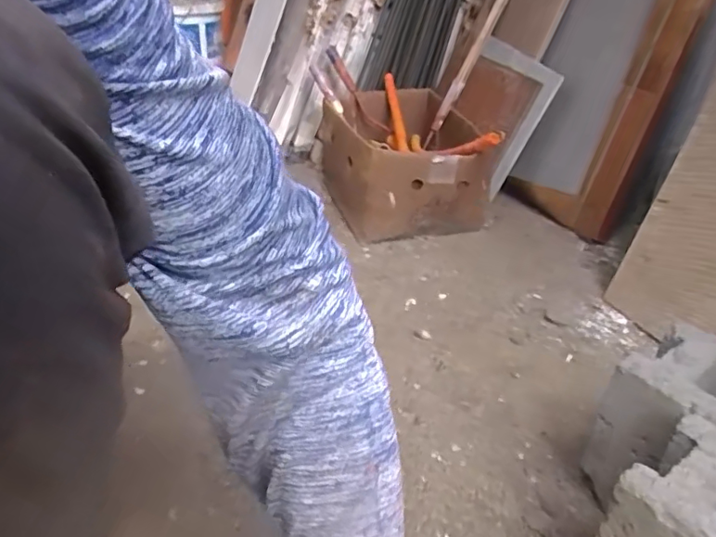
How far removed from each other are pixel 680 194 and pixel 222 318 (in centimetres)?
78.9

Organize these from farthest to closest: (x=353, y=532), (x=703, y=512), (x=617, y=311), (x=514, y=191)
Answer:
(x=514, y=191)
(x=617, y=311)
(x=703, y=512)
(x=353, y=532)

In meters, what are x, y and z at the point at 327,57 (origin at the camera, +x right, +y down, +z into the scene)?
(-0.068, -0.461, 1.210)

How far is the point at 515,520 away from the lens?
0.609 meters

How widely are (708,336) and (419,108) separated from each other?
827 millimetres

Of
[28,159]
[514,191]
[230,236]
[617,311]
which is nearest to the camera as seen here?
[28,159]

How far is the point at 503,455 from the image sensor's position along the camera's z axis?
689 mm

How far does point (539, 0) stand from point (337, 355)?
119.5cm

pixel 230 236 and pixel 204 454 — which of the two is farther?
pixel 204 454

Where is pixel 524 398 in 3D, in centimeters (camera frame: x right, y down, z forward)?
(22.4, 17.5, 75.7)

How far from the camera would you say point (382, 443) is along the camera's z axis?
0.293 metres

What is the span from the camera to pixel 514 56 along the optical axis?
45.27 inches

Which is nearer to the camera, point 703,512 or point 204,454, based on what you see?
point 703,512

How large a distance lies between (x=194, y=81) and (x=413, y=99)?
110.0 cm

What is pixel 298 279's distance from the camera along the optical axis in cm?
27.2

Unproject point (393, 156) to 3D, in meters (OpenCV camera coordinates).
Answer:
(0.062, -0.200, 0.992)

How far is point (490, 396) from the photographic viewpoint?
76.3cm

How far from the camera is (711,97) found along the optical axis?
78.0cm

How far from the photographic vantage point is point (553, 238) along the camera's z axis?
1097mm

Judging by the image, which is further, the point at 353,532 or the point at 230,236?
the point at 353,532

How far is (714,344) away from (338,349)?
1.502ft

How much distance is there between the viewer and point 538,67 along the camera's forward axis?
1.098 metres

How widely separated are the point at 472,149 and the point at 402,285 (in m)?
0.265
